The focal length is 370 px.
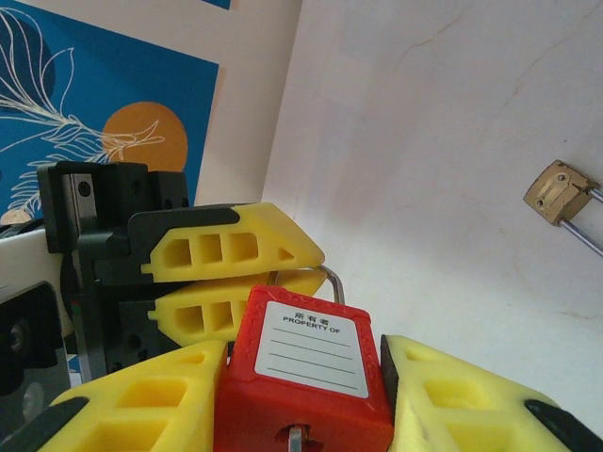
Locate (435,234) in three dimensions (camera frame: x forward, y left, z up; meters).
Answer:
(0.304, -0.112, -0.007)

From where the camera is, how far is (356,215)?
1.388 feet

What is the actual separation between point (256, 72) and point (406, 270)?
0.60 m

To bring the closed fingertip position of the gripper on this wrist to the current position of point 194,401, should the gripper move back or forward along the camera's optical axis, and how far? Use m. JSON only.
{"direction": "back", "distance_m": 0.030}

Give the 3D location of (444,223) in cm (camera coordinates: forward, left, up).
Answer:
(29.7, -11.6, 0.2)

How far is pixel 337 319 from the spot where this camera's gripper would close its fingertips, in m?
0.01

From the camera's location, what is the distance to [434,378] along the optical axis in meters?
0.07

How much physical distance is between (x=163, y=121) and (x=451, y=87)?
584 mm

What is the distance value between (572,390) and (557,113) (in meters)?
0.16

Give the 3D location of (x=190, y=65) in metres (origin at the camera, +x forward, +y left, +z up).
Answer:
(0.730, 0.216, 0.319)

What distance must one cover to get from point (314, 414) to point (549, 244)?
204 millimetres

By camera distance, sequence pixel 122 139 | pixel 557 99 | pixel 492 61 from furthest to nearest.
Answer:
pixel 122 139 > pixel 492 61 > pixel 557 99

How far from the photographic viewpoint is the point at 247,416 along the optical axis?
7.7 centimetres

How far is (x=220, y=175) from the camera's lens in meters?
0.78

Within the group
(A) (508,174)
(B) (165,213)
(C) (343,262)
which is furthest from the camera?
(C) (343,262)

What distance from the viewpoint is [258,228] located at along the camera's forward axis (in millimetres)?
133

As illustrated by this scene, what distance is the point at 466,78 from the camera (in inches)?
11.69

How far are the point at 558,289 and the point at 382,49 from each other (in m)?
0.33

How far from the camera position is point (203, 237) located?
0.439 feet

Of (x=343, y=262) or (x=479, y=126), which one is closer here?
(x=479, y=126)

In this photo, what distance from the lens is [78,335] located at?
0.457 ft

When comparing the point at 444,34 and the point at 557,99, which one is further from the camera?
the point at 444,34

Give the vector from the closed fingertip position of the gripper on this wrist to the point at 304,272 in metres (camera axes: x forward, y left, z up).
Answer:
(0.052, -0.001, 0.015)

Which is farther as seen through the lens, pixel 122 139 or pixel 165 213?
pixel 122 139

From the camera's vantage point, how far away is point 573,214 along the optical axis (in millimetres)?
205

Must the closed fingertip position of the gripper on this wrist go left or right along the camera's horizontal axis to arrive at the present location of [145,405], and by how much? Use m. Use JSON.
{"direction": "left", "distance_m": 0.032}

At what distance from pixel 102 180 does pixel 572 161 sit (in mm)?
249
